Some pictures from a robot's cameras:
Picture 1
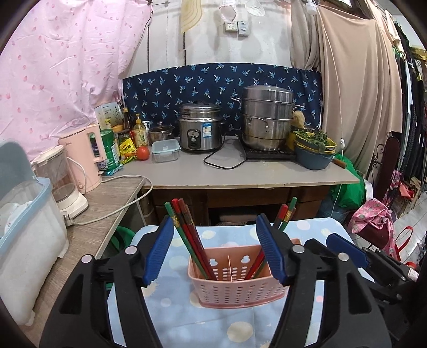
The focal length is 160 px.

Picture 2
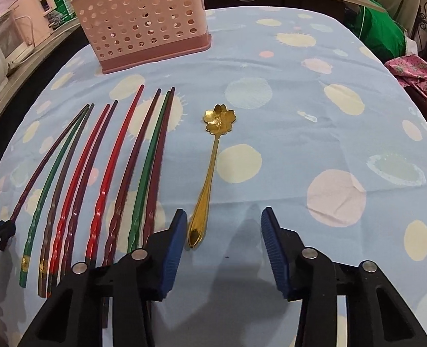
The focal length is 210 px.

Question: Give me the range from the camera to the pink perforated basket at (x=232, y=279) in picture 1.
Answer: 27.9 cm

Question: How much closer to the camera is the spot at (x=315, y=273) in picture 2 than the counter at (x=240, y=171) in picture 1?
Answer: 65.6 cm

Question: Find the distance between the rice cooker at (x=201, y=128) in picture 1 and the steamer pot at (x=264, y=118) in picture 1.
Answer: 32.6 cm

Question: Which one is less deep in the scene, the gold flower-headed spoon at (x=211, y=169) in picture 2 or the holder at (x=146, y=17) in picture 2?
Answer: The gold flower-headed spoon

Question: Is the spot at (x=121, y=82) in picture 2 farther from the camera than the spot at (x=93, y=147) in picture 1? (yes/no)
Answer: No

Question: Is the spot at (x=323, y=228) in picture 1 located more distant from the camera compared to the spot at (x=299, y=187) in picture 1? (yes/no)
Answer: No

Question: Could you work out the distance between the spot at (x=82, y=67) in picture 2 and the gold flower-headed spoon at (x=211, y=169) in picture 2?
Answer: 39.6 cm

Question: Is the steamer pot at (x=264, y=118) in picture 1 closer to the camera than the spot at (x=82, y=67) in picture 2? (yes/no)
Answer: No

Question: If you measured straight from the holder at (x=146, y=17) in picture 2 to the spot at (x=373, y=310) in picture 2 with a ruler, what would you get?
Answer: 33.5 cm

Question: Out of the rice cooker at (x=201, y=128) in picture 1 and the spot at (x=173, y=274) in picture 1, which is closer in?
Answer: The spot at (x=173, y=274) in picture 1

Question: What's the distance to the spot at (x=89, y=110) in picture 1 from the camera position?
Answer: 70.9 cm

